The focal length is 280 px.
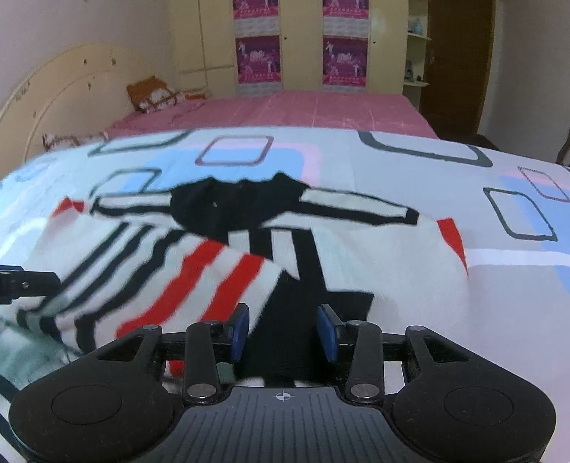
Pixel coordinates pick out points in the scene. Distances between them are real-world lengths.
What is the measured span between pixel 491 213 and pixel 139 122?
1790 mm

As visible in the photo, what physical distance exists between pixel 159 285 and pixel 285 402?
166mm

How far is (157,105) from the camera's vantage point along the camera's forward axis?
5.404 feet

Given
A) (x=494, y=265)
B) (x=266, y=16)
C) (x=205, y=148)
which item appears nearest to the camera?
(x=494, y=265)

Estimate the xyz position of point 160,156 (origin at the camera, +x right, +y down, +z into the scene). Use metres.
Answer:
(-0.208, -0.128, 0.422)

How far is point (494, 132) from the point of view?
2.37 meters

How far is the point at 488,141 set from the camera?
8.228 feet

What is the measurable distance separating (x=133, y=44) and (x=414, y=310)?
7.419 ft

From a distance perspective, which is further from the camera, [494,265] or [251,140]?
[251,140]

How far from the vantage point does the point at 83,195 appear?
34.5cm

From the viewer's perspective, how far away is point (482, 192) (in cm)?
31.1

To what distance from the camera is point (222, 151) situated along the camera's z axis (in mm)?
414

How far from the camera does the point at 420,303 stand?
7.01 inches

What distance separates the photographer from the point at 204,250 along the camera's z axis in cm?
21.5

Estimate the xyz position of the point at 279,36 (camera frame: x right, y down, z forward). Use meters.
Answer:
(-0.050, -1.685, 1.962)

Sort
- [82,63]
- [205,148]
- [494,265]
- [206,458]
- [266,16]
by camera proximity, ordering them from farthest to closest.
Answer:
[266,16] → [82,63] → [205,148] → [494,265] → [206,458]

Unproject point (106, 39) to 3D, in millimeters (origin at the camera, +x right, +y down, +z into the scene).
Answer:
(-1136, -1254, 1174)

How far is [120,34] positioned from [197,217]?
1981 millimetres

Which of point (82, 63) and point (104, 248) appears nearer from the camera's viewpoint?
point (104, 248)

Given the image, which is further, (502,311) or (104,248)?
(104,248)

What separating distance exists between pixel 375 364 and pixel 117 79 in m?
2.04

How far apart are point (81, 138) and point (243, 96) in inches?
64.06

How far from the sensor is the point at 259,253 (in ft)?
0.73
